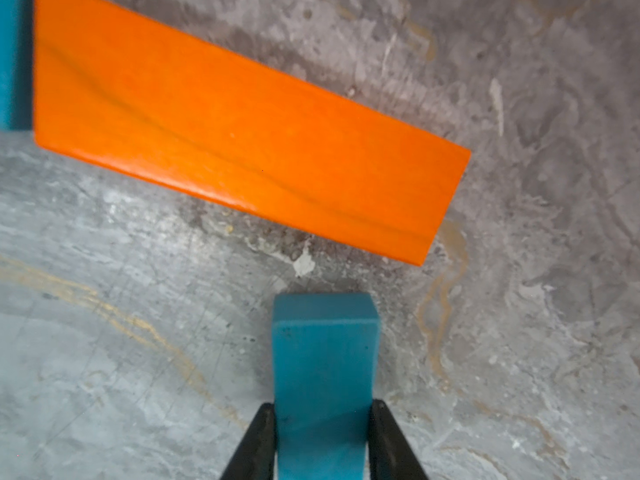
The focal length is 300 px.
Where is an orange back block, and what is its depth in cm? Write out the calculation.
Location: (238, 127)
Edge pixels: (34, 57), (441, 223)
Span in pixels = sqrt((441 - 34)**2 + (223 - 57)**2) = 440 px
Real span ~ 9.6 cm
Distance = focal length * real span / span in pixels = 300 * 9.6 / 440 = 6.5 cm
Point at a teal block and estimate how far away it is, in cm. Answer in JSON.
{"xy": [325, 351], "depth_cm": 7.7}
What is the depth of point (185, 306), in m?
0.093
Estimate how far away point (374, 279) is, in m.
0.094
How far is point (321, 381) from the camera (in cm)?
8.0
